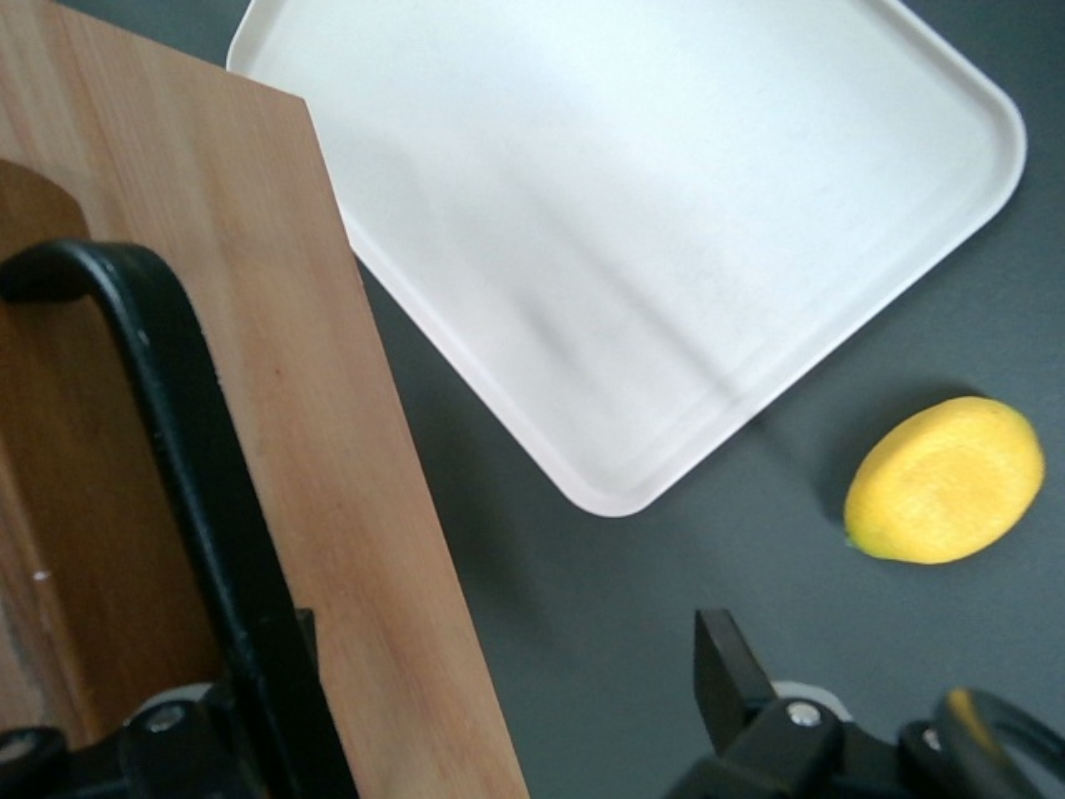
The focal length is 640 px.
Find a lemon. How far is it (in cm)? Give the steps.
Pixel: (952, 478)
Endpoints: (909, 417), (976, 551)
Size in pixels = sqrt((976 - 909)^2 + (551 - 417)^2) = 150 px
Real size: about 6.1 cm
Distance from the camera = focal length * real size / size in pixels = 640 * 6.1 / 150 = 26.0 cm
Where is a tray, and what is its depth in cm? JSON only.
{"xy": [634, 207], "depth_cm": 32.8}
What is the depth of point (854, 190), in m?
0.288
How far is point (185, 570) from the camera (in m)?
0.138
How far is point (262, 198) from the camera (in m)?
0.188
